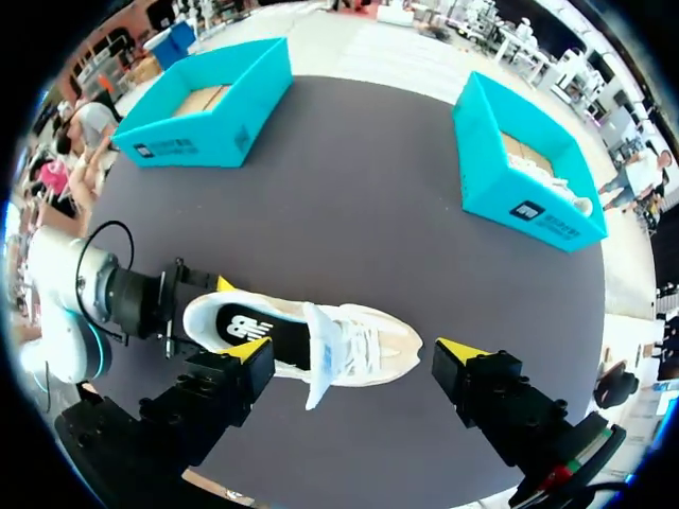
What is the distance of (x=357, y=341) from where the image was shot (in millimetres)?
230

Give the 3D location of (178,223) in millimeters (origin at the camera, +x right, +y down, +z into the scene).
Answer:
(-326, -70, 317)

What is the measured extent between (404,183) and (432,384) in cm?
33.3

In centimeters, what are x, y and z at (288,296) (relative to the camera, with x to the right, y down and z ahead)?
(-9.5, 5.1, 30.8)

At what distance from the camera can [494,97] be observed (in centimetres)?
33.4

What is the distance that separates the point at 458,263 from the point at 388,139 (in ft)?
0.869

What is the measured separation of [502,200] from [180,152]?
1.911 feet

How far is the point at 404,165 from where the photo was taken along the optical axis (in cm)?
37.1

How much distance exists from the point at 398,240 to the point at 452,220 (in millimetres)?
109

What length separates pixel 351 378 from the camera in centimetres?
22.5

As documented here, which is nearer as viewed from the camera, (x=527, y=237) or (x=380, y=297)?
(x=380, y=297)

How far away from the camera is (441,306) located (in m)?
0.321

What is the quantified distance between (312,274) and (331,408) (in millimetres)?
205

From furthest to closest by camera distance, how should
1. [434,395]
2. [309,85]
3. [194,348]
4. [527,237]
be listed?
[309,85]
[527,237]
[434,395]
[194,348]

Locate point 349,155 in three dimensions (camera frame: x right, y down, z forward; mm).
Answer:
(-9, -188, 367)

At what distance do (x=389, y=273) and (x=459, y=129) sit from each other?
13.88 inches

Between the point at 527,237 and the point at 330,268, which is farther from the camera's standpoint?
the point at 527,237

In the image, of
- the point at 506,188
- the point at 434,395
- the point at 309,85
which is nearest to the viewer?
the point at 506,188

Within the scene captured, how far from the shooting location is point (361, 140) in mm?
377

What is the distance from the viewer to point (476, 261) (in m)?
0.342

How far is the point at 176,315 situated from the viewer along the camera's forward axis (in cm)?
21.2

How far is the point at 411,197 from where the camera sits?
14.06 inches
